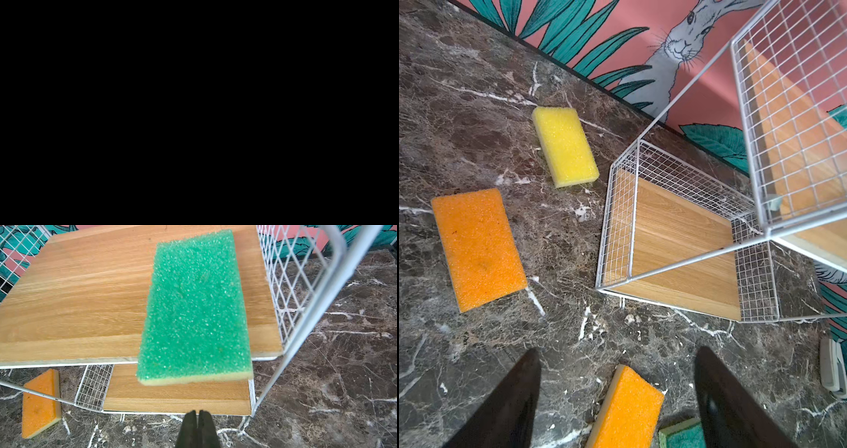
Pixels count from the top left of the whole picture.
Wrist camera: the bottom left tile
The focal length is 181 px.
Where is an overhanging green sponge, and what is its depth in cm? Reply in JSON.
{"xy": [195, 308], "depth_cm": 12.2}
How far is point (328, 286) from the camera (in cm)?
6.9
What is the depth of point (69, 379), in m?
0.428
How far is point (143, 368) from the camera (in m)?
0.106
